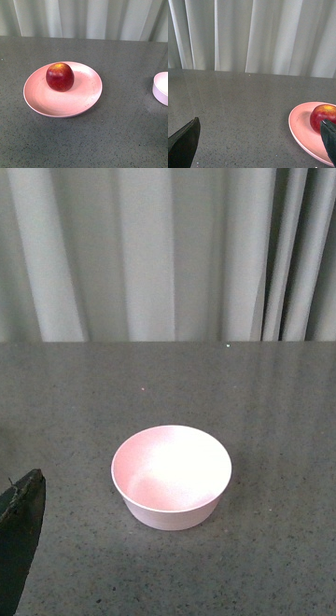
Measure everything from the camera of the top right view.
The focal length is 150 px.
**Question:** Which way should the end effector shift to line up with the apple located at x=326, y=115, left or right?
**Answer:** right

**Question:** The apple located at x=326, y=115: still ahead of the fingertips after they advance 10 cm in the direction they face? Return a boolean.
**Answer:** true

